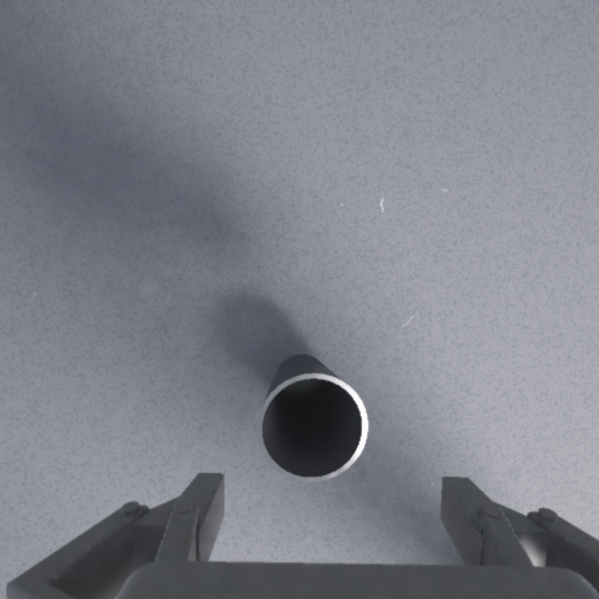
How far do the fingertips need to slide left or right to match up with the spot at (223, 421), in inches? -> left: 3.3 inches
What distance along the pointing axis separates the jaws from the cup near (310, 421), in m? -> 0.172 meters
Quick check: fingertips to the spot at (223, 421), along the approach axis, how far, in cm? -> 20.5 centimeters
